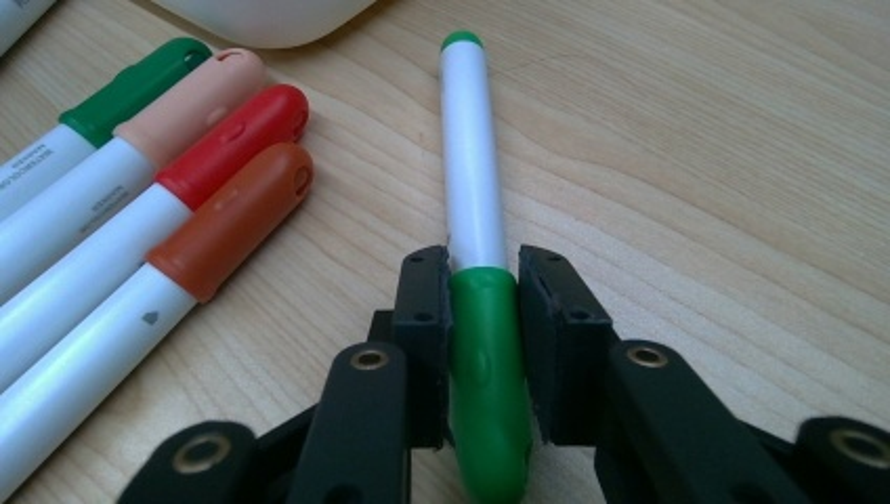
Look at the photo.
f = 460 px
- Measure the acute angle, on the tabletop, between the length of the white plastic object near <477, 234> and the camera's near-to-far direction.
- 2 degrees.
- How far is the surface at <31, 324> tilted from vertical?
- 68 degrees.
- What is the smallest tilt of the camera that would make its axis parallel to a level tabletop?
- 61 degrees.
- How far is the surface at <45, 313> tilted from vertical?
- 68 degrees.
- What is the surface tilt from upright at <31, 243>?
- 55 degrees.
